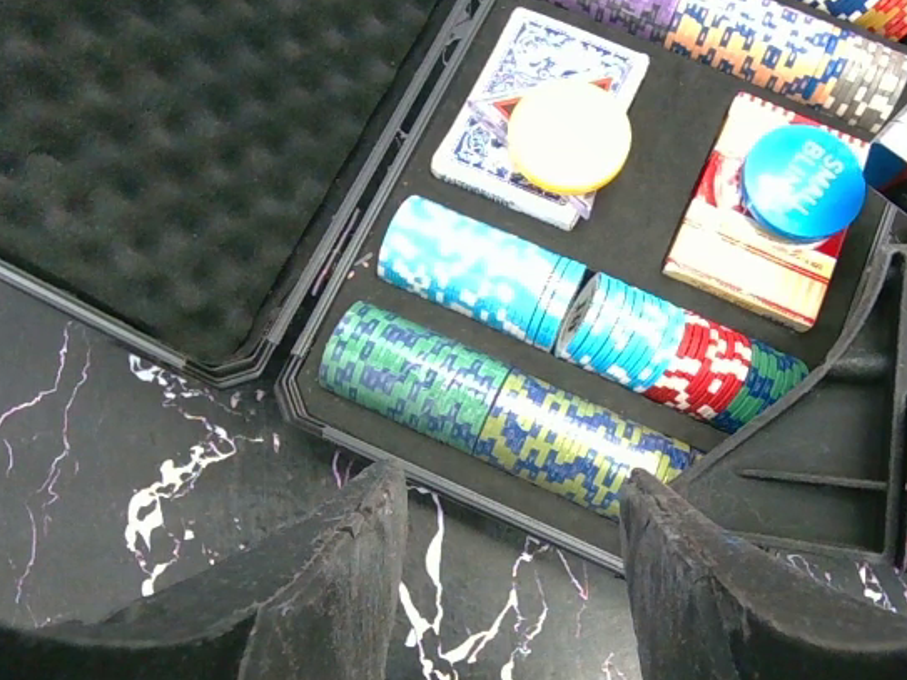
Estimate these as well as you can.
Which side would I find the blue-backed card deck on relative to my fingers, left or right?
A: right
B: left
A
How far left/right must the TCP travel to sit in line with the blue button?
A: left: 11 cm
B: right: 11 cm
B
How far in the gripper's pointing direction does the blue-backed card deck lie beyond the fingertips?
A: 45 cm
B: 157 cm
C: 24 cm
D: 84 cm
C
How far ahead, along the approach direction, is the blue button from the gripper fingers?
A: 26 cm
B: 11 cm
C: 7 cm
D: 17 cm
D
